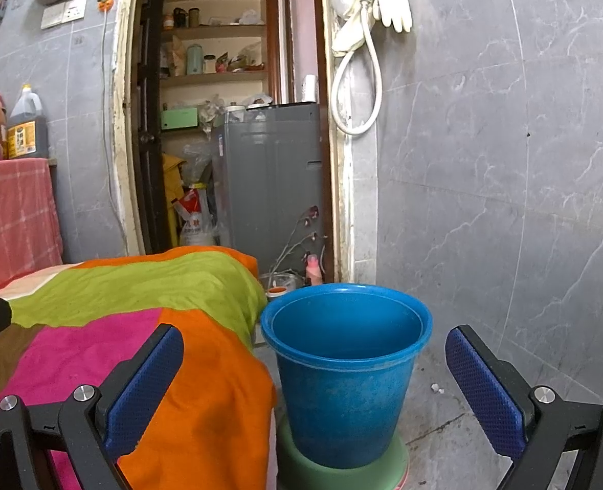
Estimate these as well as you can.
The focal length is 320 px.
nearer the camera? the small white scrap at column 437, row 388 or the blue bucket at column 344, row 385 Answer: The blue bucket
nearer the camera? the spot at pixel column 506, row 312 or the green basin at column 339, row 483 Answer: The green basin at column 339, row 483
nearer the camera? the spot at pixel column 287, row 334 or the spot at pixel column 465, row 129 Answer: The spot at pixel column 287, row 334
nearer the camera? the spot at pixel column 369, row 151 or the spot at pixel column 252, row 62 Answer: The spot at pixel column 369, row 151
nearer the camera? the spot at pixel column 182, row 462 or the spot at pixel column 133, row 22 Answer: The spot at pixel column 182, row 462
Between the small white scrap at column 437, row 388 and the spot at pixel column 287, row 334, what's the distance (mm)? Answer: 557 mm
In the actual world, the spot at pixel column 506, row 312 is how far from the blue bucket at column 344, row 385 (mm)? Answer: 443 mm
